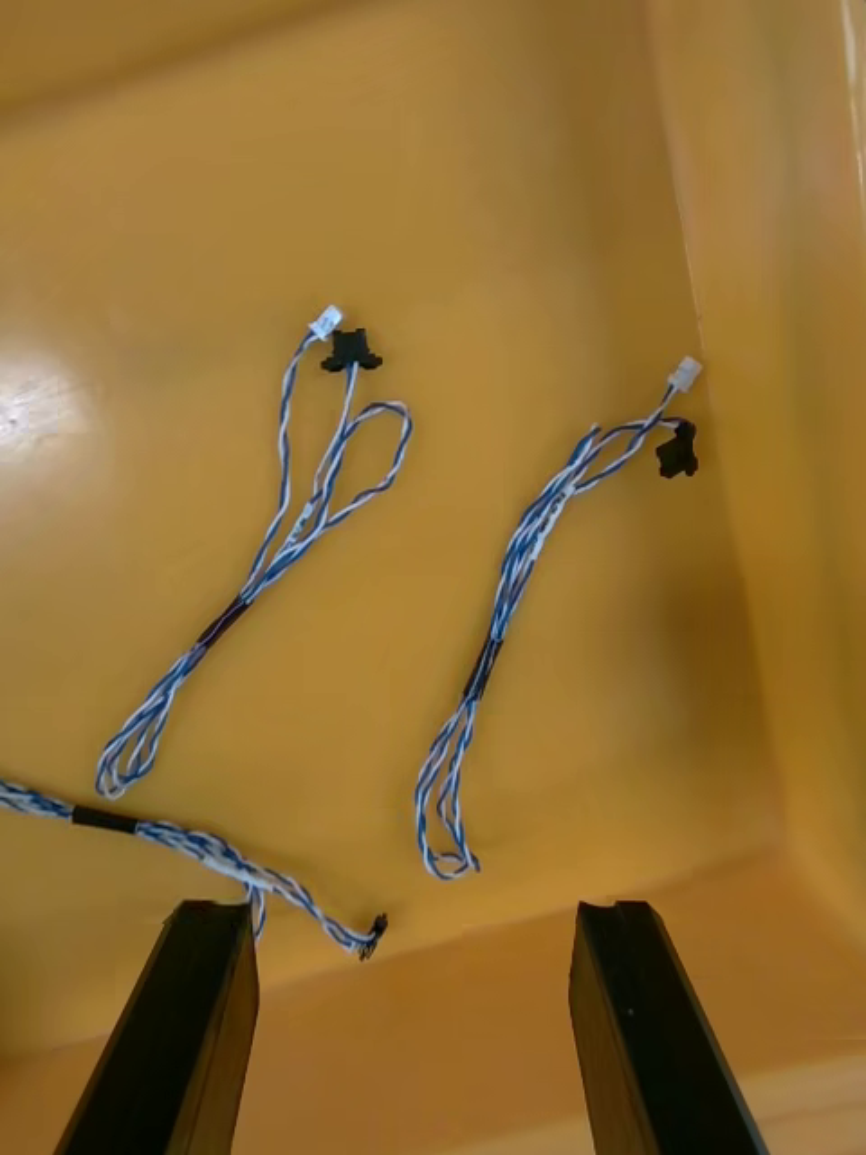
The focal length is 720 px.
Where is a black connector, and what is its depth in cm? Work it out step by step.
Pixel: (681, 455)
Edge pixels: (675, 430), (678, 473)
Apparent size = sqrt((678 - 675)**2 + (473 - 430)**2) = 43 px
Real size ~ 1.1 cm
Depth = focal length * real size / apparent size = 720 * 1.1 / 43 = 18.4 cm
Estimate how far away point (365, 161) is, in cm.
17.7
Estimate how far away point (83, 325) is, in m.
0.185
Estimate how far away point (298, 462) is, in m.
0.195
